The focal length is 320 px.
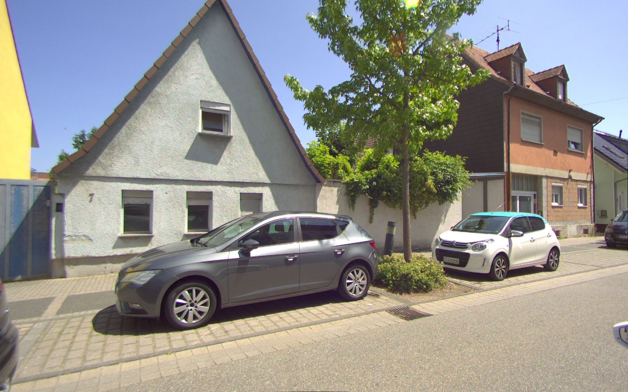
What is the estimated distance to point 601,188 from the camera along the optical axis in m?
22.1

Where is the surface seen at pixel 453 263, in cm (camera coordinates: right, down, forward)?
(314, 142, 734)

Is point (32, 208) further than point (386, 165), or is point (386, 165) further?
point (386, 165)

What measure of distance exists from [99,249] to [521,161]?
17438mm

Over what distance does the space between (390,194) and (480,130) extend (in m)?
7.91

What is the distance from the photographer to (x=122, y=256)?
7.47 meters

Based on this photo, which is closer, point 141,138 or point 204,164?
point 141,138

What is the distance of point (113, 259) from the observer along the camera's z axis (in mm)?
7313

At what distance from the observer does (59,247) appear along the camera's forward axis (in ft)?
22.3

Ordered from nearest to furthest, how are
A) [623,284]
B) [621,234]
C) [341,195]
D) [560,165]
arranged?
[623,284], [341,195], [621,234], [560,165]

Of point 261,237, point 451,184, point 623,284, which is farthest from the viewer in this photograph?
point 451,184

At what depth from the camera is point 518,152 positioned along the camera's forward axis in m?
15.7

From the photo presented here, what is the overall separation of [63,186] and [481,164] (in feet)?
53.0

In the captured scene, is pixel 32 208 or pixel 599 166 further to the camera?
pixel 599 166

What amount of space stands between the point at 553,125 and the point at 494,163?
5.79 metres

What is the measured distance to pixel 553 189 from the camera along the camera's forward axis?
1789 cm

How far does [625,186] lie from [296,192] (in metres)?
26.8

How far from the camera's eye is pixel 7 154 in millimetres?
14383

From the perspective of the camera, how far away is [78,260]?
276 inches

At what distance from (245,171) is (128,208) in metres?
2.94

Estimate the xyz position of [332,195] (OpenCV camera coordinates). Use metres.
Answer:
(0.50, -0.08, 10.17)

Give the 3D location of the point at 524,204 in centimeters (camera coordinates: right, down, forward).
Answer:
(1126, 32, 1740)

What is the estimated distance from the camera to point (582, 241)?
15.0 metres
